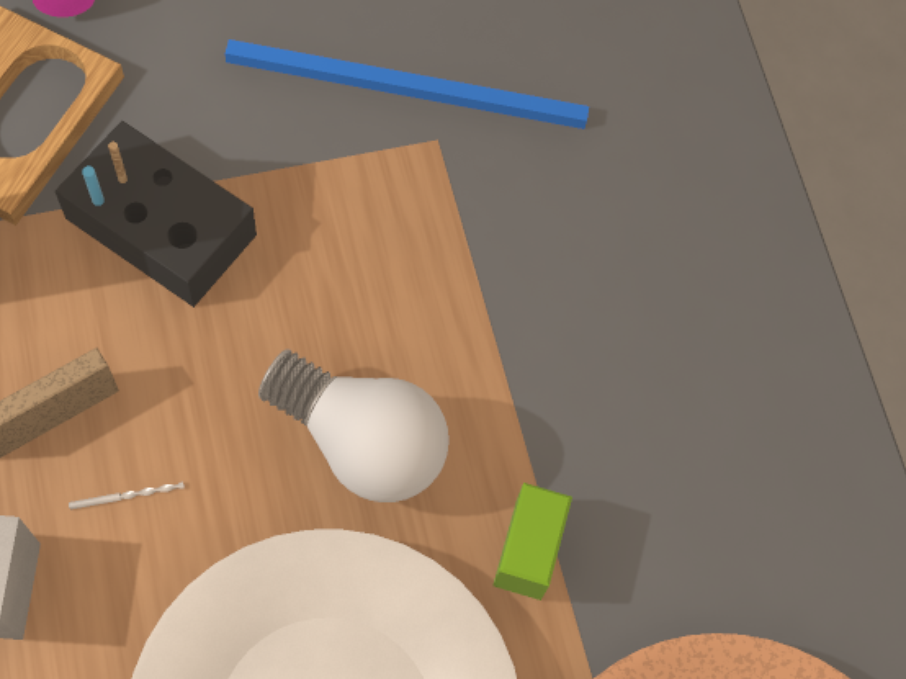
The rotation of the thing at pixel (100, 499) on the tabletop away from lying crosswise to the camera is 13 deg.
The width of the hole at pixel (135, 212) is 1.1 cm.
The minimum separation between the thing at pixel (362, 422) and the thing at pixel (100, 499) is 5.1 cm.
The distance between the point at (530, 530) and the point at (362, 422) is 8.4 cm.
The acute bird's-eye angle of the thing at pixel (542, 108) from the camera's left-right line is 10 deg.
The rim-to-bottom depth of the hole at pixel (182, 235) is 2.1 cm.
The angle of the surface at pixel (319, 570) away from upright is 70 deg.
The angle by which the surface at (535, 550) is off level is 0 deg.
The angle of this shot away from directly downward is 24 deg.
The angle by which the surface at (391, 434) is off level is 14 deg.
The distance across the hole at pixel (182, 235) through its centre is 1.4 cm.
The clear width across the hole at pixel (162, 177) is 0.9 cm.
